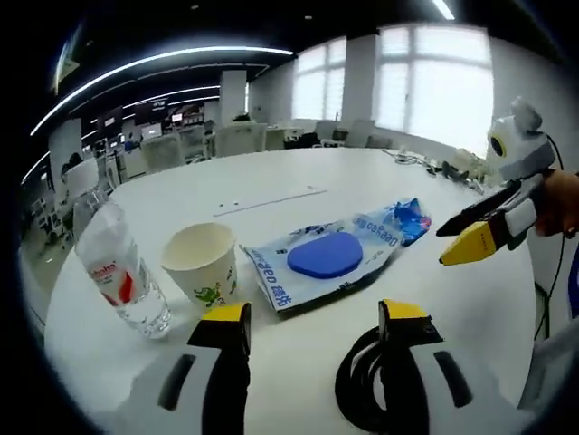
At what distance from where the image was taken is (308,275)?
22.7 cm

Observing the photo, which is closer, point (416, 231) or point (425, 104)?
point (416, 231)

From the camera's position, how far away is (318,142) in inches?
98.86

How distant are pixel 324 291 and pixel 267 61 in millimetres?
5808

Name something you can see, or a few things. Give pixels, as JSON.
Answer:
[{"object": "bottle", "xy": [122, 272]}]

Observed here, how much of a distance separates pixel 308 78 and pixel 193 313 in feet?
14.859

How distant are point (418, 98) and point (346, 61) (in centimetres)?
153.1

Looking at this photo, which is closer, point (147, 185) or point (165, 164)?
point (147, 185)

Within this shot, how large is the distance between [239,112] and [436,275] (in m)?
6.163

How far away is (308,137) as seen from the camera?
248.2 cm

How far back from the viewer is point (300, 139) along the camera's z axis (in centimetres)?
248.9

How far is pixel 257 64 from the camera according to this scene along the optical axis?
12.727ft

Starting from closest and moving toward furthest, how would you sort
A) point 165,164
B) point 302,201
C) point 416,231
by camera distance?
point 416,231, point 302,201, point 165,164

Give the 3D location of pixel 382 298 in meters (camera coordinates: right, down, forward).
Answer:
(0.088, 0.090, 0.205)

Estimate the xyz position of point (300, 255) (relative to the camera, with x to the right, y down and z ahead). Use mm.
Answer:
(-11, 42, 249)

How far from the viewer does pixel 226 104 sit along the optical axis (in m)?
4.469

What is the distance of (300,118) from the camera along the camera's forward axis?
3.942m

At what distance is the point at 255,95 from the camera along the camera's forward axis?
17.517 feet
